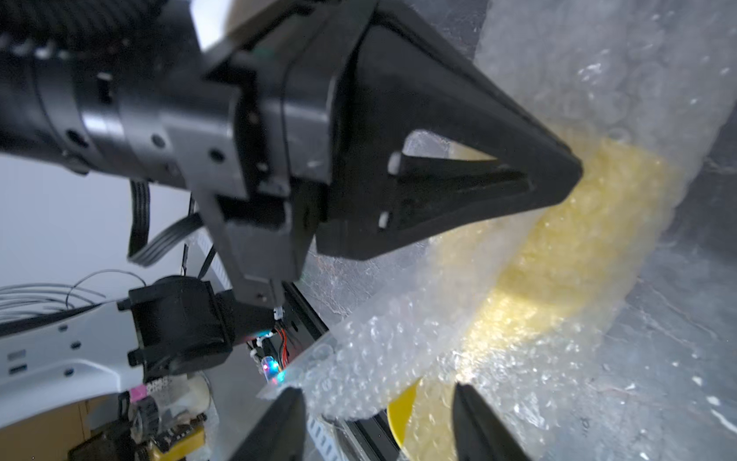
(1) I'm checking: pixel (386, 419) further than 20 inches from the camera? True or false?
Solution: False.
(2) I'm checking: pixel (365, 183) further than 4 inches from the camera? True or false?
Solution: False.
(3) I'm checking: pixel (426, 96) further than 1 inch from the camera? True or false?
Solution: True.
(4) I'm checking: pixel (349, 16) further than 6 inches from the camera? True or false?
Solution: False.
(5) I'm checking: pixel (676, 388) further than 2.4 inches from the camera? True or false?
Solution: True.
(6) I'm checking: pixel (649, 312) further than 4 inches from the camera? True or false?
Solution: True.
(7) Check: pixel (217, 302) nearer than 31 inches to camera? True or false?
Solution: True.
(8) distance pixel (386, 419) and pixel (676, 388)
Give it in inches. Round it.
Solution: 8 inches.
